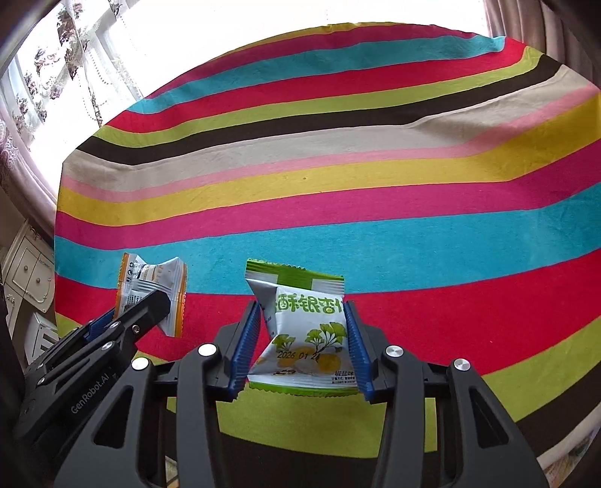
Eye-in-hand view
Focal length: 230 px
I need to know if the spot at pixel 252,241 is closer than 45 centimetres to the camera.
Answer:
Yes
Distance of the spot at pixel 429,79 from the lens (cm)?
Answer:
25.9
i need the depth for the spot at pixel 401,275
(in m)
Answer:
0.156
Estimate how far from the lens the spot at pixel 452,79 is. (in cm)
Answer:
23.6
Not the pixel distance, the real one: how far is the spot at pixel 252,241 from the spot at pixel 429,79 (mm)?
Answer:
377
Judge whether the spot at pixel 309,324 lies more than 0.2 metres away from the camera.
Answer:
No
